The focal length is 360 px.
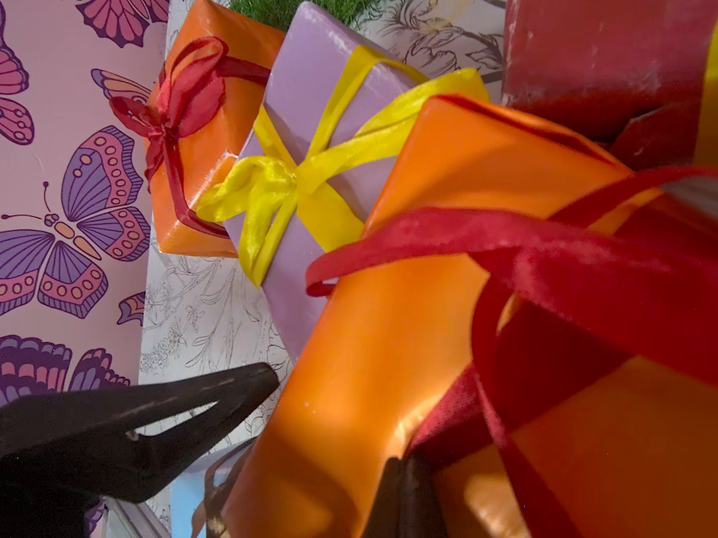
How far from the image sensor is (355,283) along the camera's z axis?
0.109 meters

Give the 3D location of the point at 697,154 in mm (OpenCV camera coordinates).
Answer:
(104, -33, 97)

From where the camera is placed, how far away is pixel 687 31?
8.1 centimetres

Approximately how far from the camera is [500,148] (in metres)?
0.082

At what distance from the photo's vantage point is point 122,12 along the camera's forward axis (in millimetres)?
587

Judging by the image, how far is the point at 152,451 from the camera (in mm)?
153

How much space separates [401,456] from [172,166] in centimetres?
27.0

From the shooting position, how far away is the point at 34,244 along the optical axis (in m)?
0.538

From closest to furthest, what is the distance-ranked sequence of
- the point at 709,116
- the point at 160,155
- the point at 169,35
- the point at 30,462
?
the point at 709,116, the point at 30,462, the point at 160,155, the point at 169,35

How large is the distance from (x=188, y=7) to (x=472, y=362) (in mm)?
590

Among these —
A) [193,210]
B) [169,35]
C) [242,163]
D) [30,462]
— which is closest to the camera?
[30,462]

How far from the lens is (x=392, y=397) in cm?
9.8

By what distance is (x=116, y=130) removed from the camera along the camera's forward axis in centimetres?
59.2

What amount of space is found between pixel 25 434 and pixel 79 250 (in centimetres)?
54.7

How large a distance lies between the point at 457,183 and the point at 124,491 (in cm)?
16.3

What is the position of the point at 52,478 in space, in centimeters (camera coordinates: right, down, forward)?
(-9.8, 6.4, 12.8)

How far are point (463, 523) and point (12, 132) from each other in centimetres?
67.0

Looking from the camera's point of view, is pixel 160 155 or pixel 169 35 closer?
pixel 160 155

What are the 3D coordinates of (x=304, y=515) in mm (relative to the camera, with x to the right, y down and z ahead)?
(-17, 77, 121)

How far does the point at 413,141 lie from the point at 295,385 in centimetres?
8.5

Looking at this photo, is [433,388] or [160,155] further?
[160,155]

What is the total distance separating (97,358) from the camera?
59.5 centimetres

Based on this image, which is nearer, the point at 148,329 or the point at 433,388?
the point at 433,388
